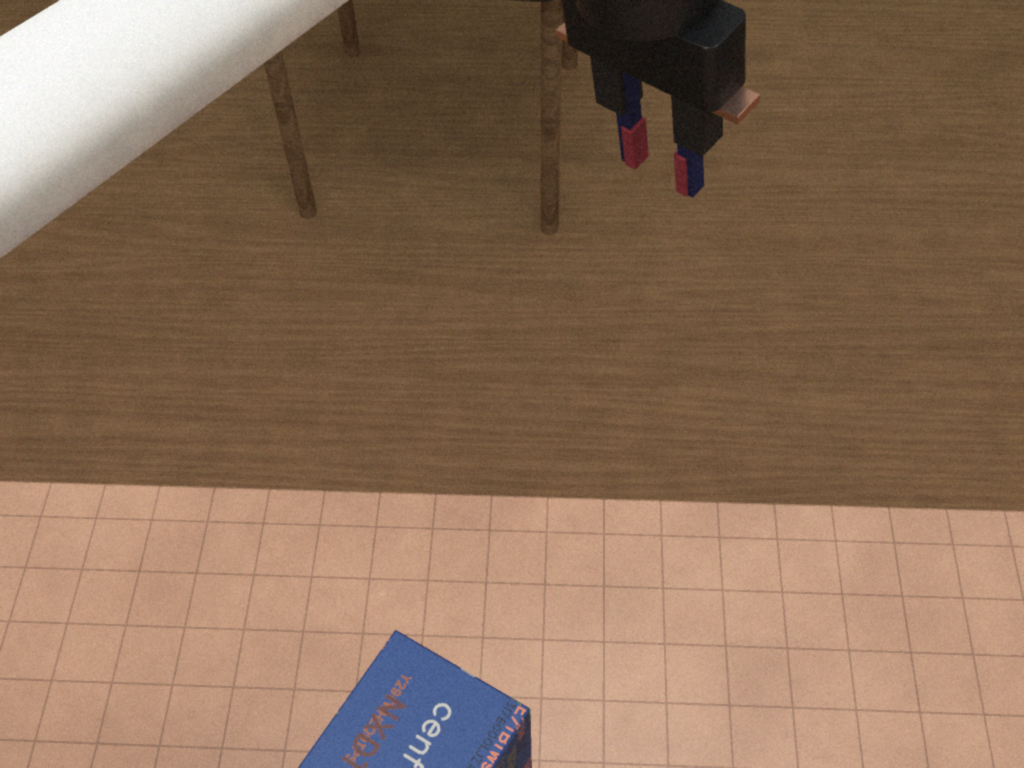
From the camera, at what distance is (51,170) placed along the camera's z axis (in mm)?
293

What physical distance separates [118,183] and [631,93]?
144.9cm

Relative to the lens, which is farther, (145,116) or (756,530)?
(756,530)

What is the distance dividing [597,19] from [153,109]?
320 mm

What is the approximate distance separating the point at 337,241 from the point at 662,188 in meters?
0.517

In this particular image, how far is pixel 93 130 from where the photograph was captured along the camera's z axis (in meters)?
0.300

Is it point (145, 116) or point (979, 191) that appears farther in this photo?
point (979, 191)

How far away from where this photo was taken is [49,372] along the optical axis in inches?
67.72

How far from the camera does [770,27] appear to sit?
212.0 centimetres

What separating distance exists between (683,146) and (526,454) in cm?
99.3

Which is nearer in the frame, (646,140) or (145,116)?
(145,116)

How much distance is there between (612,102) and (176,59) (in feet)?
1.302

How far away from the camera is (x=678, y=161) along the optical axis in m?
0.679

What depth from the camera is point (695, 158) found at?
67.6 cm

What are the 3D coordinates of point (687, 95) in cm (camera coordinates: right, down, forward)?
(9.0, -14.7, 61.3)

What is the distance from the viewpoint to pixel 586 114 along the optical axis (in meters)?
2.002

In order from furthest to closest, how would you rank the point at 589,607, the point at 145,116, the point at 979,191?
the point at 979,191, the point at 589,607, the point at 145,116

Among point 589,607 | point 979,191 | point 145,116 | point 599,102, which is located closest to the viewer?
point 145,116

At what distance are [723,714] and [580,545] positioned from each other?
119 millimetres

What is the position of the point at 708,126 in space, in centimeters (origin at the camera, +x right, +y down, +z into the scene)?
(10.5, -13.8, 64.3)

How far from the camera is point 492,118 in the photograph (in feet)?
6.566

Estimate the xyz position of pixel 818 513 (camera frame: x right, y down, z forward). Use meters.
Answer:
(0.172, 0.073, 0.674)

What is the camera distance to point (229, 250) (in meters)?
1.846
